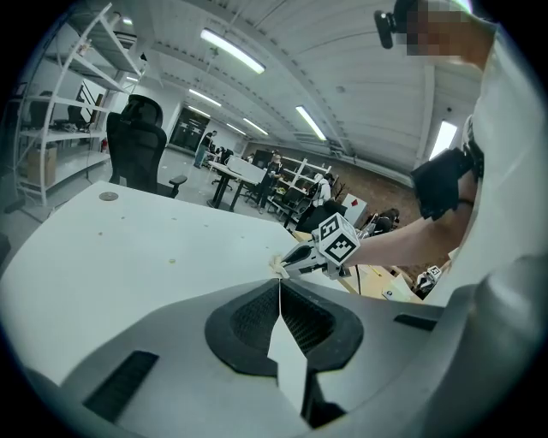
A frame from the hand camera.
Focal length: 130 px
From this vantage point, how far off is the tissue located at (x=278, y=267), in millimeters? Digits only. 324
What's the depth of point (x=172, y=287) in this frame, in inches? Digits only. 6.2
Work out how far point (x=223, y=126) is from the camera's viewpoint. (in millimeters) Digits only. 4771
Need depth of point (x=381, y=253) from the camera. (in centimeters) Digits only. 22.9
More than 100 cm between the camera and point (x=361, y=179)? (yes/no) yes
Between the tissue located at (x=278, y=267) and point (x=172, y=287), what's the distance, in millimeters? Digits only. 239
